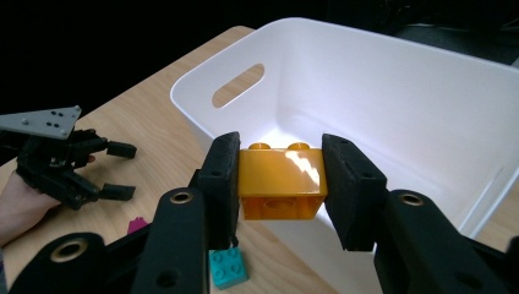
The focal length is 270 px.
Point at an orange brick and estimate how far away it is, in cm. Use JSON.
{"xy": [282, 184], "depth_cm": 9.6}
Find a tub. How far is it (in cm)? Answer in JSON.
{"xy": [392, 86], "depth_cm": 26.5}
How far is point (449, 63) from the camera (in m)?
0.215
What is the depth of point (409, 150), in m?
0.292
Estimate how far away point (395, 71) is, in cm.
25.4
